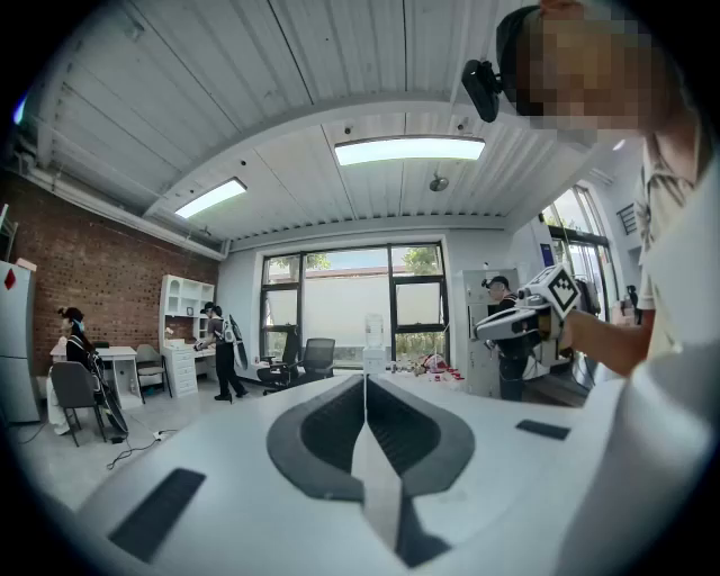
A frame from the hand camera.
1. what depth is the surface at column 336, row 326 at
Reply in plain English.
It's about 3.00 metres away.
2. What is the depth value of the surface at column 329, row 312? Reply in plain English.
Close to 3.07 metres.
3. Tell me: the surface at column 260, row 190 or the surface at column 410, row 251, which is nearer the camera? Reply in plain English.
The surface at column 260, row 190 is closer to the camera.
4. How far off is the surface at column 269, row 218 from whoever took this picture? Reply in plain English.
Roughly 2.55 metres.
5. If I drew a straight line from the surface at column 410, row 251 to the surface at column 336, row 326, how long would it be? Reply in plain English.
roughly 1.92 metres
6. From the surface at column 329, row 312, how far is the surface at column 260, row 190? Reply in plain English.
That's roughly 2.24 metres.
